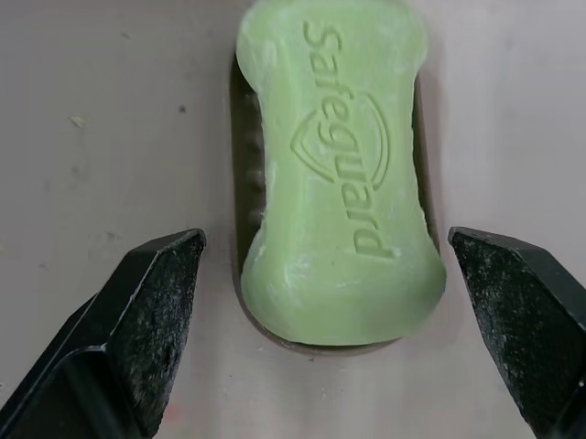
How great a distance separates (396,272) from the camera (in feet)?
0.270

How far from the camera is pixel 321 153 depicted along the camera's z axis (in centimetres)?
8.4

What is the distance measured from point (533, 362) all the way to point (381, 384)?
0.049 metres

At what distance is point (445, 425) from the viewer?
10.3 centimetres

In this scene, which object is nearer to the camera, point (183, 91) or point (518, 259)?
point (518, 259)

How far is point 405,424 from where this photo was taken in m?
0.105

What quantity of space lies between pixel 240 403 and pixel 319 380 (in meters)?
0.024

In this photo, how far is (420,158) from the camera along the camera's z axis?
0.370 ft

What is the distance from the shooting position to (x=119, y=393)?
58 millimetres

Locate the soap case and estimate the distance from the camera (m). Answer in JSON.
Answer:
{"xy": [239, 197], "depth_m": 0.108}

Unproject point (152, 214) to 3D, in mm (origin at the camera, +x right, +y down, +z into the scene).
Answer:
(-42, -1, 106)

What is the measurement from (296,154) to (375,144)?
20mm

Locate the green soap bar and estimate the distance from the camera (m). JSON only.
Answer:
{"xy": [339, 183], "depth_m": 0.083}

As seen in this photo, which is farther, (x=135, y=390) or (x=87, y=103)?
(x=87, y=103)

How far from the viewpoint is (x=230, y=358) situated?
10.3cm

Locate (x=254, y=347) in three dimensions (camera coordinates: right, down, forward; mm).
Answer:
(-11, 38, 104)

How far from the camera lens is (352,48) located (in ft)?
0.296

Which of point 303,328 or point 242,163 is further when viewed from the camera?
point 242,163

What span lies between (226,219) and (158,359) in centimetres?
4.6
